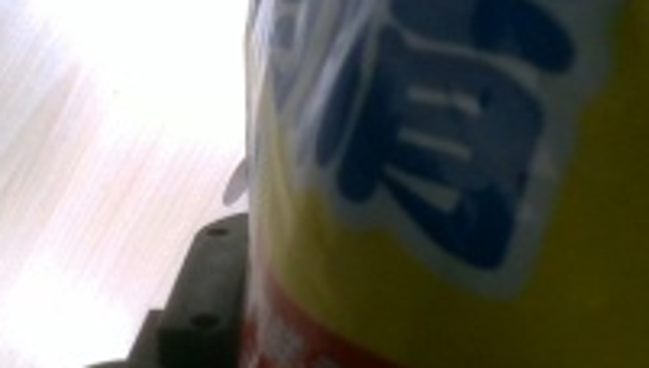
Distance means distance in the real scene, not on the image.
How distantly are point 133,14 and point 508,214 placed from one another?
27.7cm

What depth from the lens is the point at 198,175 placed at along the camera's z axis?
42.9 cm

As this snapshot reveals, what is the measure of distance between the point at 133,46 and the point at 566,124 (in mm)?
288

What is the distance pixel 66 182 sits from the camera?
322 millimetres

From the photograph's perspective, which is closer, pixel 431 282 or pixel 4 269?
pixel 431 282

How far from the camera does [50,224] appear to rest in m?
0.33

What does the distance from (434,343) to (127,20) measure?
27.3cm

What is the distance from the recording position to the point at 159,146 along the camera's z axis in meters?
0.38

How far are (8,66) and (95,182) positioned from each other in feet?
0.34

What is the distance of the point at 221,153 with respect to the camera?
44.4cm

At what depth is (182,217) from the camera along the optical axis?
17.04 inches

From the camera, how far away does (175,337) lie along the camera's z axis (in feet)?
0.28

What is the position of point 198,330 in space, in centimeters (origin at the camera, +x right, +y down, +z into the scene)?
(-1.6, 1.8, 8.6)

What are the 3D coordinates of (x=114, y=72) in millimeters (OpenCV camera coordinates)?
(-93, -49, 311)

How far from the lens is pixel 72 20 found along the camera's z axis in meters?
0.27

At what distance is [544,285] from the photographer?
5.3cm

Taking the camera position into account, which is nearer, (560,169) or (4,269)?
(560,169)

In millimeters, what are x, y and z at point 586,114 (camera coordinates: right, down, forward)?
(19, -5, 51)
